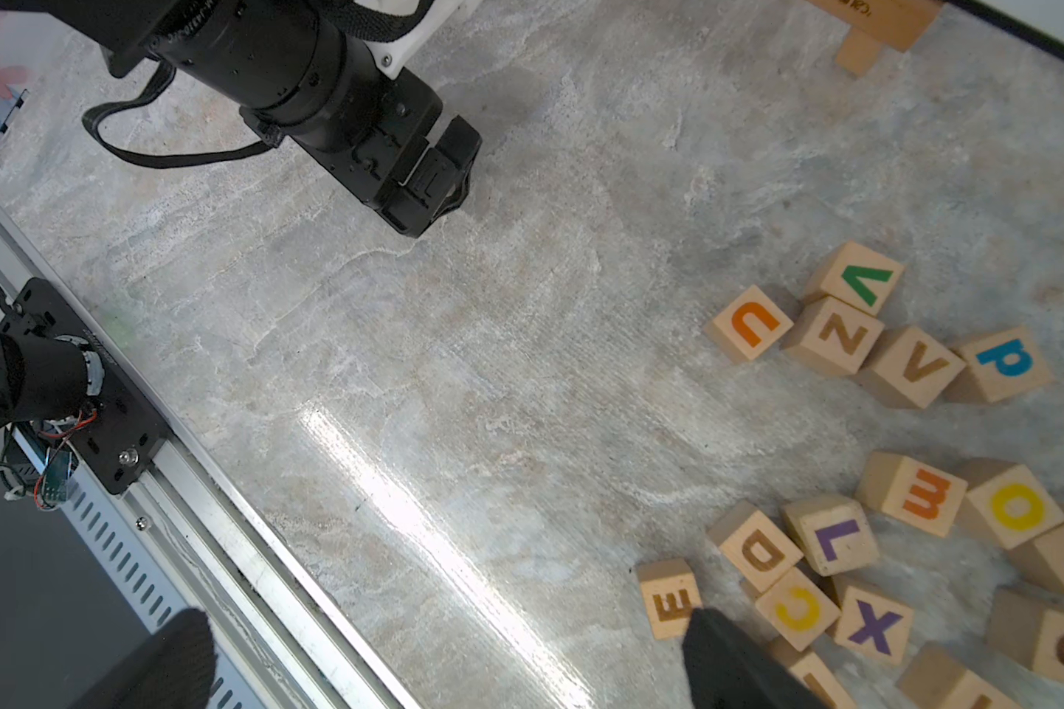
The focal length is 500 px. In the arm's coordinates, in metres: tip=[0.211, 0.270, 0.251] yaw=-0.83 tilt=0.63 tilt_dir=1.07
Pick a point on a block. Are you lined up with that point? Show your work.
Block: at (968, 707)
Where the gripper would land if it went straight down: (545, 485)
Offset right in the image ≈ 0.202 m
Offset up in the image ≈ -0.087 m
Image right, in the arm's axes = (cos(yaw), sin(yaw)) = (cos(-0.83), sin(-0.83)) = (0.675, -0.738)
Image up, in the arm's axes = (-sin(yaw), cos(yaw)) = (0.738, 0.675)
Move = offset right × image right + offset up × image up = 0.202 × (0.675, -0.738) + (-0.087) × (0.738, 0.675) = (0.072, -0.208) m
Goal = tip + move = (0.211, 0.270) + (0.072, -0.208) = (0.283, 0.062) m
Distance to move = √(0.072² + (-0.208)²) = 0.220 m
Lined up (within 0.02 m)? 0.220 ≥ 0.02, so no
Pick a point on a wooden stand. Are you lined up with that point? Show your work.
Wooden stand: at (889, 12)
Where the gripper would land if it went straight down: (545, 485)
Offset right in the image ≈ 0.180 m
Offset up in the image ≈ 0.231 m
Image right, in the arm's axes = (cos(yaw), sin(yaw)) = (cos(-0.83), sin(-0.83)) = (0.675, -0.738)
Image up, in the arm's axes = (-sin(yaw), cos(yaw)) = (0.738, 0.675)
Move = offset right × image right + offset up × image up = 0.180 × (0.675, -0.738) + 0.231 × (0.738, 0.675) = (0.292, 0.023) m
Goal = tip + move = (0.211, 0.270) + (0.292, 0.023) = (0.503, 0.293) m
Distance to move = √(0.292² + 0.023²) = 0.293 m
Lined up (within 0.02 m)? 0.293 ≥ 0.02, so no
